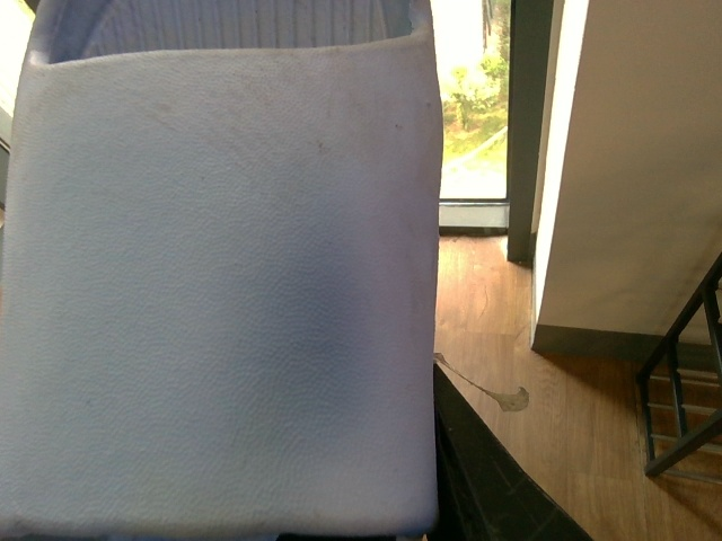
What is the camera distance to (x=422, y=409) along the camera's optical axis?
0.073 m

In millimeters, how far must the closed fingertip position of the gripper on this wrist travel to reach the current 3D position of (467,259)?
972

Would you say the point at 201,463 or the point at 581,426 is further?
the point at 581,426

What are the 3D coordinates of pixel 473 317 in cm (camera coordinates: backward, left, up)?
(-93.6, -23.4, -8.4)

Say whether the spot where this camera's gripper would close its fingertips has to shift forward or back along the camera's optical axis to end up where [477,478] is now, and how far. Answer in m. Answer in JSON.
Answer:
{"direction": "back", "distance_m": 0.038}

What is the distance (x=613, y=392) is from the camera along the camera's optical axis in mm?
775

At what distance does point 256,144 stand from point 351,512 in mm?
52

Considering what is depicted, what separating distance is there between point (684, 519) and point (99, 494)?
0.846 metres

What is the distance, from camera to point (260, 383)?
63mm

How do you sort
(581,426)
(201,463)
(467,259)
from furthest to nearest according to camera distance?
(467,259), (581,426), (201,463)

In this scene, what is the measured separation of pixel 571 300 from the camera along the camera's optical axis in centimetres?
72.3

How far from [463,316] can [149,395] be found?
36.15 inches

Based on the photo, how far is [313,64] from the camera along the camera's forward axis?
0.222ft

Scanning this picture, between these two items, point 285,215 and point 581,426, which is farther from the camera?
point 581,426

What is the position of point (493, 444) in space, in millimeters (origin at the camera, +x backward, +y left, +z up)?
(-71, -21, -27)

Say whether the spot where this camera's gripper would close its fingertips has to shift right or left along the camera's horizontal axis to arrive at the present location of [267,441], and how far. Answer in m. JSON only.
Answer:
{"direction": "left", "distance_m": 0.022}

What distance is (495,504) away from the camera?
60 millimetres

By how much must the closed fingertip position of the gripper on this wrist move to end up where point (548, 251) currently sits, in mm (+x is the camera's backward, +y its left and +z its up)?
(-568, -271, 58)

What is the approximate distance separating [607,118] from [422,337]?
510 millimetres

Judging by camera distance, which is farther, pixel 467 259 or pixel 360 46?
pixel 467 259

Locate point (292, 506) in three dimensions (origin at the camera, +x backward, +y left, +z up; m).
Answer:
(-0.060, 0.009, -0.031)

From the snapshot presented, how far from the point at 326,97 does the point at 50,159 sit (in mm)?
43

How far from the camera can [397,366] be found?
2.69 inches

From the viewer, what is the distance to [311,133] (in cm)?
6.6

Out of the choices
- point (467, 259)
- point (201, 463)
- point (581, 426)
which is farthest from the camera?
point (467, 259)

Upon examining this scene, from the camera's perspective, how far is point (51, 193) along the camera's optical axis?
67 millimetres

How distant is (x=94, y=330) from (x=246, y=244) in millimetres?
26
